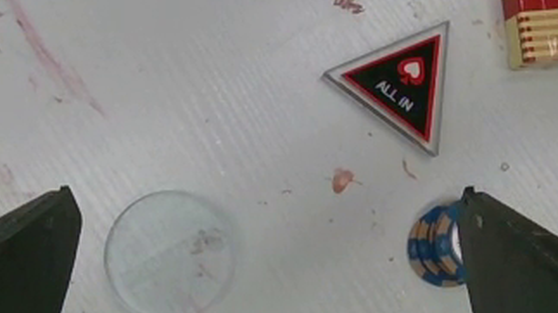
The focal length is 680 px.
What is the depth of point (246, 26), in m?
0.34
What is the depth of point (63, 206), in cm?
14.2
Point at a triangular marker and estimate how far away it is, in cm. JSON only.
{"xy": [396, 82], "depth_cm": 34.4}
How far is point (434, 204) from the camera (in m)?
0.35
